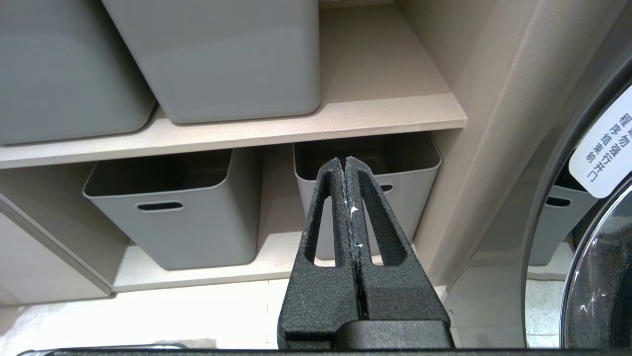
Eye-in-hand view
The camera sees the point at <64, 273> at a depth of 65 cm.
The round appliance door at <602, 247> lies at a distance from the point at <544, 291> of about 9 cm.
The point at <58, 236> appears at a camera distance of 60 cm.
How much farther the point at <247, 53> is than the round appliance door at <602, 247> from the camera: 14 cm.
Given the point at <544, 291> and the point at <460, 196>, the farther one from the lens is the point at <460, 196>.
